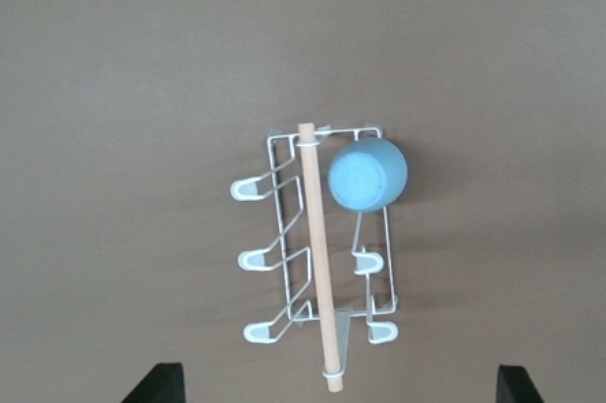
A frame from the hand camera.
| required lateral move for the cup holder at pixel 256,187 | left |
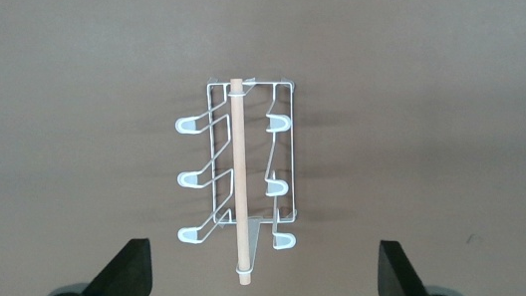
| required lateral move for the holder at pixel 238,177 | left |
